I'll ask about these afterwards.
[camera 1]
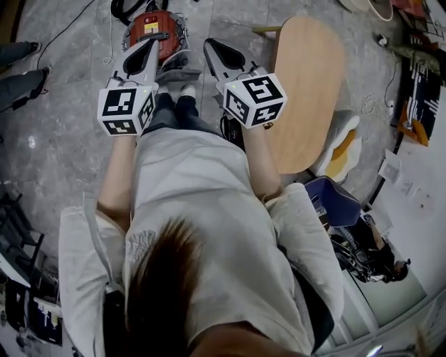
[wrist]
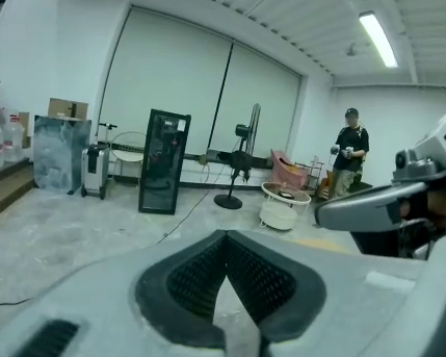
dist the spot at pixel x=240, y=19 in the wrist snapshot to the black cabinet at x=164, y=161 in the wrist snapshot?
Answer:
2.58 meters.
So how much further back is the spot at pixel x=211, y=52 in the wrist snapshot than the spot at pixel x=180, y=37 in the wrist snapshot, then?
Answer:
0.27 meters.
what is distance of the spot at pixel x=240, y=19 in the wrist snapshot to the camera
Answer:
1.76 meters.
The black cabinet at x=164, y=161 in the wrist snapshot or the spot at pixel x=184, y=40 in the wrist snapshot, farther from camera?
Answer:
The spot at pixel x=184, y=40 in the wrist snapshot.
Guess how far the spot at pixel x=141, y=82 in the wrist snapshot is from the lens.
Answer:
1.88 meters.
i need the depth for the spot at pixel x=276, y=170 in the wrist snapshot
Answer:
2.72 meters.
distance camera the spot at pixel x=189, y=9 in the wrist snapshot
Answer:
1.48 meters.
